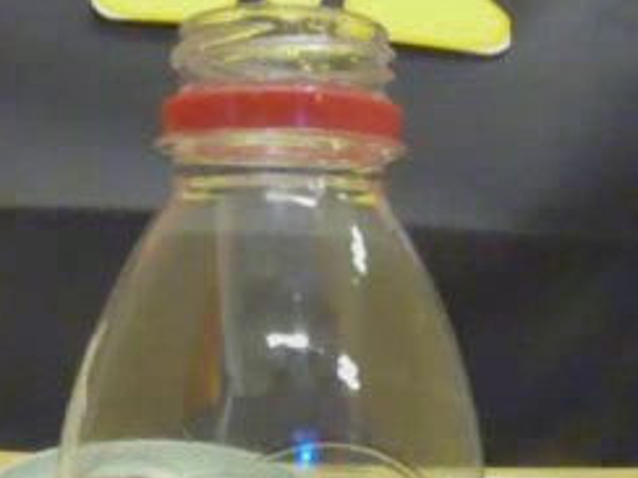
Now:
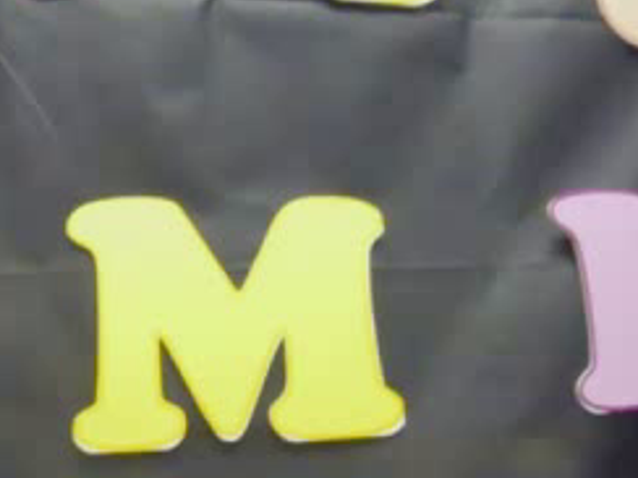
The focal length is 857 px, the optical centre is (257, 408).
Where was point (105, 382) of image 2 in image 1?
out of view
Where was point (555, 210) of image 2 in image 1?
out of view
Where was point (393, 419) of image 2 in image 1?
[496, 37]
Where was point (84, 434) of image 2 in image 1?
out of view
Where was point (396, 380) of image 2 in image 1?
out of view
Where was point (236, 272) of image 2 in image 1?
out of view
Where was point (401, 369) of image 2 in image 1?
out of view
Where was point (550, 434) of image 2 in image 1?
out of view
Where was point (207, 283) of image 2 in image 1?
out of view
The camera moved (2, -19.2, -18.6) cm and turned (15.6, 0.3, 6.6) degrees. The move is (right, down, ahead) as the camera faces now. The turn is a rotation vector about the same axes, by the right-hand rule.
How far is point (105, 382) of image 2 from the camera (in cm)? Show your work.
Same point in image 1: out of view, so can't triangulate
Estimated depth ≈ 83.1 cm
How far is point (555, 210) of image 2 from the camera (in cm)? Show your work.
Same point in image 1: out of view, so can't triangulate
Estimated depth ≈ 92.3 cm
